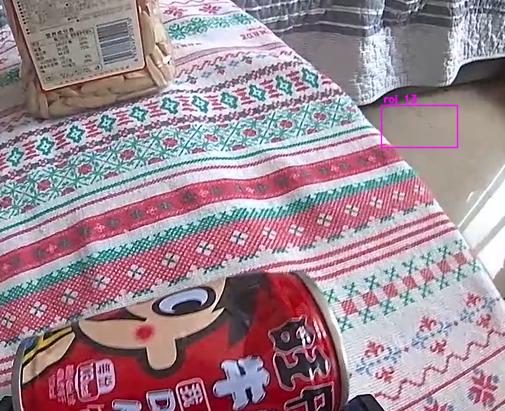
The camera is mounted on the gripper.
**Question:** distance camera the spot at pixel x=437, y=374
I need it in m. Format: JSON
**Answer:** {"value_m": 0.141}

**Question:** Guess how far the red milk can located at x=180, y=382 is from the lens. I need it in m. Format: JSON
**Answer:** {"value_m": 0.086}

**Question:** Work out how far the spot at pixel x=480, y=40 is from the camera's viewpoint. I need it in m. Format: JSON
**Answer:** {"value_m": 0.609}

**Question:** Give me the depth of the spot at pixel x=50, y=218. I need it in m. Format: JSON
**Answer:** {"value_m": 0.169}

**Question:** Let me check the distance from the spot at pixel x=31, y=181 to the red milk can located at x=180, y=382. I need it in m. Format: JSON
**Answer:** {"value_m": 0.144}

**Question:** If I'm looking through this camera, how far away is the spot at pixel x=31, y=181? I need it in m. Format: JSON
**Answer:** {"value_m": 0.181}

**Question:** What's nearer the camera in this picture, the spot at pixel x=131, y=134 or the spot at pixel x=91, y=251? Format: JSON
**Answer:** {"value": "spot at pixel x=91, y=251"}

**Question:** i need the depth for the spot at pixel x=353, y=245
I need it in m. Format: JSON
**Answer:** {"value_m": 0.175}

